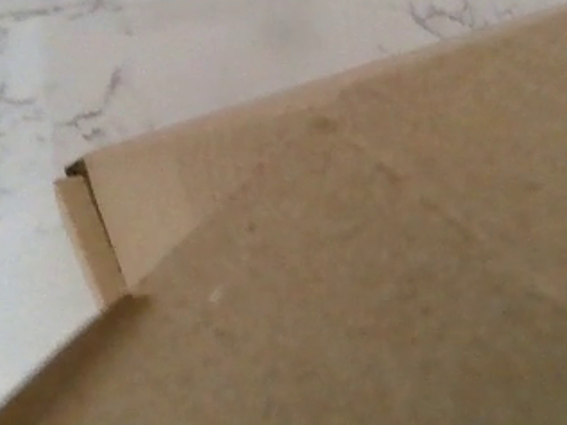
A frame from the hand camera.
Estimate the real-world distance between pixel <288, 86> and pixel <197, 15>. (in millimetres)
44
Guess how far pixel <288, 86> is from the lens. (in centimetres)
27.6
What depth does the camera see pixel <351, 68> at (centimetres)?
28.6
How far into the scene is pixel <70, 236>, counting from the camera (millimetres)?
236
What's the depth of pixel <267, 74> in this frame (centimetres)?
27.5
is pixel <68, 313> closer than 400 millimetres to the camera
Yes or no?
Yes.
